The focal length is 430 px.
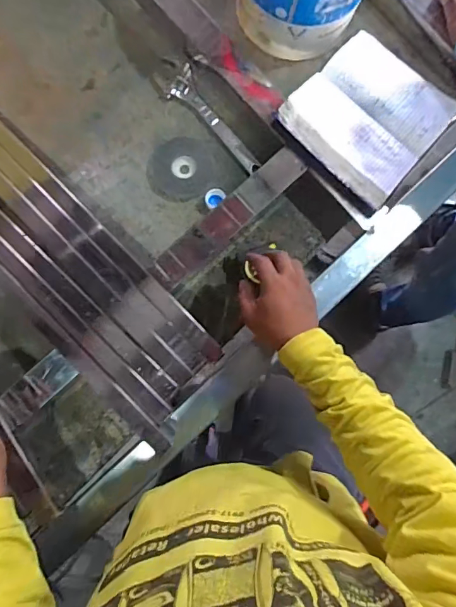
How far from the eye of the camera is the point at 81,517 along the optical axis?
58.8cm

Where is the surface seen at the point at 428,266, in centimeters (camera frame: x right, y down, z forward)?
(47.2, -8.7, 101.0)

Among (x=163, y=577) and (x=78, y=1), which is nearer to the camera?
(x=163, y=577)

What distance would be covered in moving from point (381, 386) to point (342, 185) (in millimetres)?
1022

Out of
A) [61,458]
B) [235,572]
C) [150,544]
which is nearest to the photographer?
[235,572]

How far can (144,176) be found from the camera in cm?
69.4

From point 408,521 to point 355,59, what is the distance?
0.673 m

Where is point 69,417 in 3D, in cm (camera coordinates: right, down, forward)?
(-24.7, 17.7, 67.0)

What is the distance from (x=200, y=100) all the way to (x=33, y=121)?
0.883 feet

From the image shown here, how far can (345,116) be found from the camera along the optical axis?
0.666 meters

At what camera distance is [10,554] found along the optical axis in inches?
17.37

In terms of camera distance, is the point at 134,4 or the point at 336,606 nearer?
the point at 336,606

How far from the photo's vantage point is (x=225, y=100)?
2.311 ft

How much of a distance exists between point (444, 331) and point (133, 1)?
132.6 cm

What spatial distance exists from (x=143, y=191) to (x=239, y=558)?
0.543 metres

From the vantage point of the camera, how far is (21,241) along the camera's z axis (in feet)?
2.040

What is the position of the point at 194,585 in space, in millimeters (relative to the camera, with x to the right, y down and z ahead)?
(-24, 198, 303)

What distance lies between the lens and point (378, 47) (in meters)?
0.715

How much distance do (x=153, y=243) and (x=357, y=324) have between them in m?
0.898

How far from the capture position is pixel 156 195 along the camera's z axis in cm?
69.2

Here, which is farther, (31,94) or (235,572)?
(31,94)

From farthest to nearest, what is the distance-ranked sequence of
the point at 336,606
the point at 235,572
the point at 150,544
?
the point at 150,544
the point at 235,572
the point at 336,606

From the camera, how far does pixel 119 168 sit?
694 millimetres
